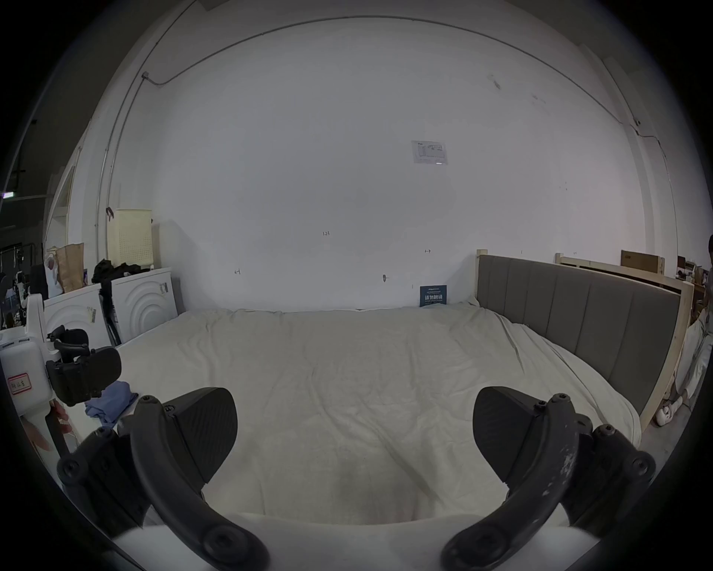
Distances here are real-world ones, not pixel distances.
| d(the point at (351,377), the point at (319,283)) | 0.795 m. |
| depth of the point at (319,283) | 1.278 m. |
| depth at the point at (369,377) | 0.563 m. |
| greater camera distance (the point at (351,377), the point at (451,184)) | The point at (451,184). |
